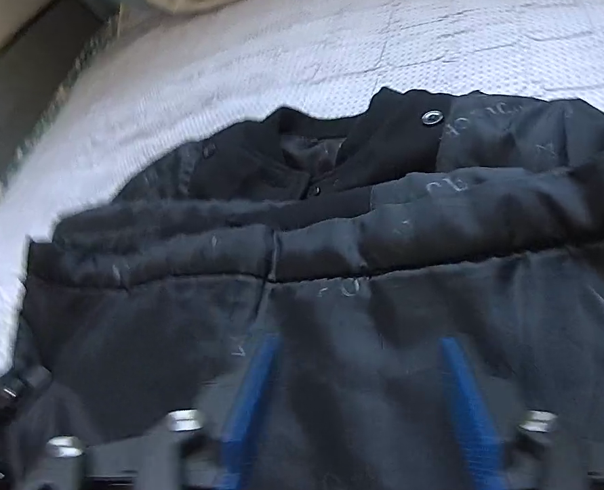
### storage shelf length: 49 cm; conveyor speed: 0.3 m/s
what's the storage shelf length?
49 cm

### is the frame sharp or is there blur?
It's somewhat blurry, especially around the gripper at the bottom.

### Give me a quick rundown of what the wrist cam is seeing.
A dark jacket with a black collar and snap buttons lies folded on a white textured, quilted-looking surface. Two blue-tipped gripper fingers reach in from the bottom of the frame. A darker area shows in the upper left corner.

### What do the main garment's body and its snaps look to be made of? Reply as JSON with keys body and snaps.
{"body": "smooth, slightly shiny fabric", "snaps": "metal"}

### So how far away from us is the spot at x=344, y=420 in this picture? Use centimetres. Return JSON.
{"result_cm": 17.6}

